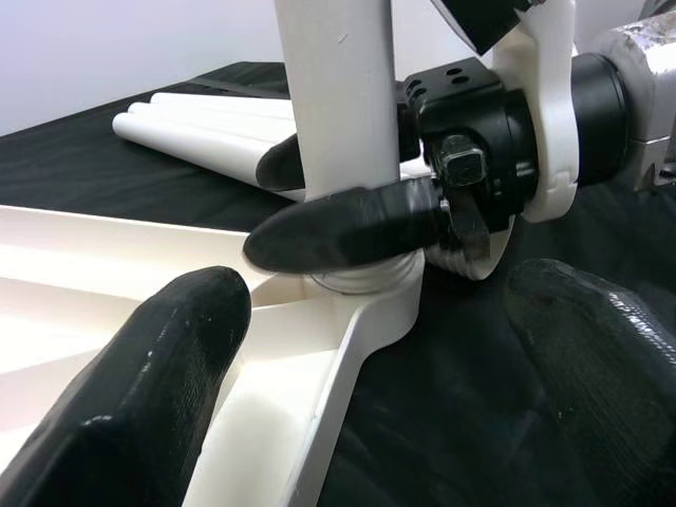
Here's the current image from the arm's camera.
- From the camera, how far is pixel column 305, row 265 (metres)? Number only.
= 0.139
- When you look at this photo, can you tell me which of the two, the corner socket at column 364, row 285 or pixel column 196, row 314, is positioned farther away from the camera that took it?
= corner socket at column 364, row 285
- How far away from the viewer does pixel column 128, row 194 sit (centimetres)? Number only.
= 32.9
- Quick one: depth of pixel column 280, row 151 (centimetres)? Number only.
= 18.7
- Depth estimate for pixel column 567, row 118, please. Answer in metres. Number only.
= 0.128
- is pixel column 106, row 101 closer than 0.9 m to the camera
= Yes.
